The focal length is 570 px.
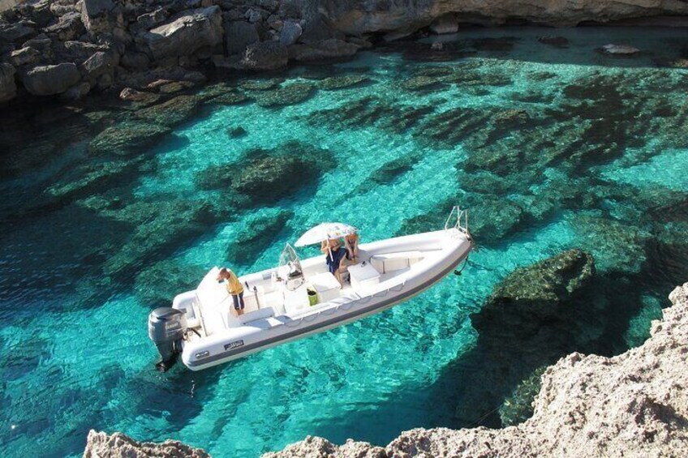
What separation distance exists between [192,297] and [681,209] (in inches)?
430

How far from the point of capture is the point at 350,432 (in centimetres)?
863

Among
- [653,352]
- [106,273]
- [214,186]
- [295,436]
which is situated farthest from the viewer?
[214,186]

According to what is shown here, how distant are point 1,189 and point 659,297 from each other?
17.2 metres

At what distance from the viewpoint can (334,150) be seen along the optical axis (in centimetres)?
1711

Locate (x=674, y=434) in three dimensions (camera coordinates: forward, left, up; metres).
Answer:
(5.33, -3.09, -1.93)

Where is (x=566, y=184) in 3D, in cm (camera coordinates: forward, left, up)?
(1441, -564, 113)

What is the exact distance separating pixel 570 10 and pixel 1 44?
23.4m

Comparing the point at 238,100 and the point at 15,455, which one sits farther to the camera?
the point at 238,100

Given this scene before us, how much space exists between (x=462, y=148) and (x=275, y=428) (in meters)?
10.4

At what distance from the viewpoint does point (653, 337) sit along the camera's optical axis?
717 cm

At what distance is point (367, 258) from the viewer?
1077 cm

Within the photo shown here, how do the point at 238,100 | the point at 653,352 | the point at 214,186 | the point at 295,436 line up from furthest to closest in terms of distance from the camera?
the point at 238,100
the point at 214,186
the point at 295,436
the point at 653,352

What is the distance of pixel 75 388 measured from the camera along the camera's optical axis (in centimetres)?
980

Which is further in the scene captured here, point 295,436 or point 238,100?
point 238,100

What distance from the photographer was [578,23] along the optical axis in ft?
84.7

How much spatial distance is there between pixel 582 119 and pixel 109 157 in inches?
581

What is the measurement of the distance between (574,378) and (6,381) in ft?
30.7

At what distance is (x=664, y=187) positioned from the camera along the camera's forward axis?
1393cm

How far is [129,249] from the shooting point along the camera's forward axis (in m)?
13.4

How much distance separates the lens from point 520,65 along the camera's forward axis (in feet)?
72.7

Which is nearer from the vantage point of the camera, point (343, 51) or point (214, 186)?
point (214, 186)

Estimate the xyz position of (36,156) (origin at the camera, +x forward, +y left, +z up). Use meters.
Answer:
(18.41, 9.95, 2.33)
